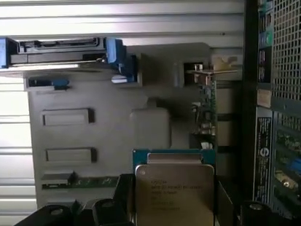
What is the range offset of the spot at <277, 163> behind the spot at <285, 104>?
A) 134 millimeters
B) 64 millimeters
B)
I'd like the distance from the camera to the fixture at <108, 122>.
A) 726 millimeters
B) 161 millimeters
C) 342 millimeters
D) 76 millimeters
C)
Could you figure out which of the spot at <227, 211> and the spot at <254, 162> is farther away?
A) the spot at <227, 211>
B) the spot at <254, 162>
B)
